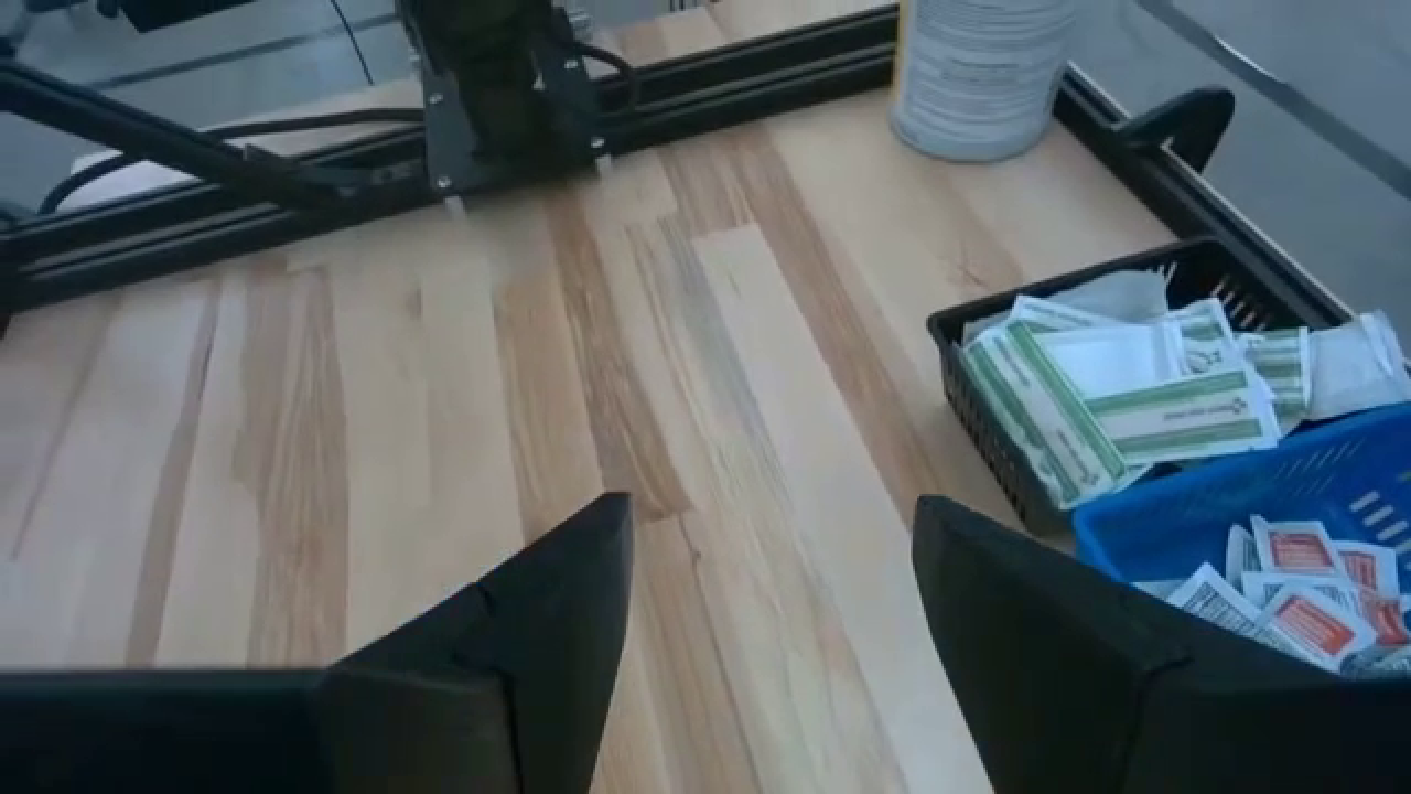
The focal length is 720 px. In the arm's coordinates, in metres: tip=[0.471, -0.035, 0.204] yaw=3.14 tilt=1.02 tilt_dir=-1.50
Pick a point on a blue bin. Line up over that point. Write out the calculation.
Blue bin: at (1334, 475)
Going straight down, the gripper lands at: (792, 778)
Error right in the picture ~ 0.236 m
Error up in the picture ~ 0.105 m
Picture right, in the arm's axes = (cos(yaw), sin(yaw)) = (cos(3.14), sin(3.14)) = (-1.000, 0.002)
Picture up, in the arm's axes = (-sin(yaw), cos(yaw)) = (-0.002, -1.000)
Move = error right * picture right + error up * picture up = 0.236 * (-1.000, 0.002) + 0.105 * (-0.002, -1.000) = (-0.236, -0.105) m
Goal = tip + move = (0.471, -0.035) + (-0.236, -0.105) = (0.235, -0.140) m
Length of the move = sqrt((-0.236)**2 + (-0.105)**2) = 0.258 m
Lined up to begin with (within 0.02 m)? 0.258 >= 0.02, so no
